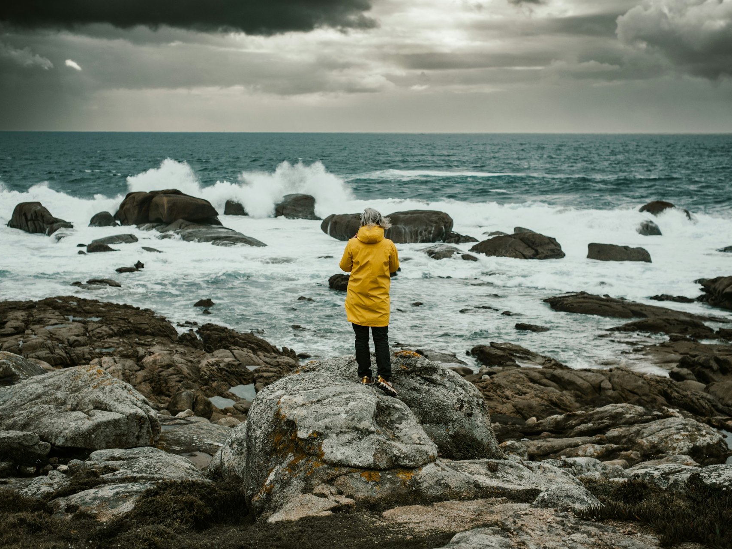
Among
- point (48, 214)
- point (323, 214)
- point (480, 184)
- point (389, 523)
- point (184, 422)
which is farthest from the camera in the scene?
point (480, 184)

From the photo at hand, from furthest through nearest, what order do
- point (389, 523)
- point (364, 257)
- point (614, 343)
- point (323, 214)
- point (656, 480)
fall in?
1. point (323, 214)
2. point (614, 343)
3. point (364, 257)
4. point (656, 480)
5. point (389, 523)

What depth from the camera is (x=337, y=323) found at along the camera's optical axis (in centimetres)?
1662

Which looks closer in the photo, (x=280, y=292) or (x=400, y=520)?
(x=400, y=520)

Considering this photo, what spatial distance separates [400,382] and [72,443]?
3.58 m

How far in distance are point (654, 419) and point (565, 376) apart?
104 inches

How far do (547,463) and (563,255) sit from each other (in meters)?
20.4

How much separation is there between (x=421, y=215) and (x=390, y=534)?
26141 millimetres

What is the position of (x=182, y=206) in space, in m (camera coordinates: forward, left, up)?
(30.55, 9.74, 3.63)

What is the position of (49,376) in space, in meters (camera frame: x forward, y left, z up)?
(7.32, 4.02, -1.29)

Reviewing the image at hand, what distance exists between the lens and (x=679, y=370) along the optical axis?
478 inches

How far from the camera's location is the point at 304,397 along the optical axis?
17.5 feet

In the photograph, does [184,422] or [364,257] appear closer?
[364,257]

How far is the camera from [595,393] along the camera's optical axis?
11.2m

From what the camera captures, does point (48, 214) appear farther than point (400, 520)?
Yes

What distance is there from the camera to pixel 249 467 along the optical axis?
508 cm

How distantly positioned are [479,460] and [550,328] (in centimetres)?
1149

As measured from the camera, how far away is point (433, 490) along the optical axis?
4582 mm

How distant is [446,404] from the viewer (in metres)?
6.14

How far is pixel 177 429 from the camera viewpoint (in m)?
7.63

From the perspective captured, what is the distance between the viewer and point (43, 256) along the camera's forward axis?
2379 centimetres

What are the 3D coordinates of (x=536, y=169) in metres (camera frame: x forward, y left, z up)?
(71.70, -21.47, 13.23)

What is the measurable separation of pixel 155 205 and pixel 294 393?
2837 centimetres
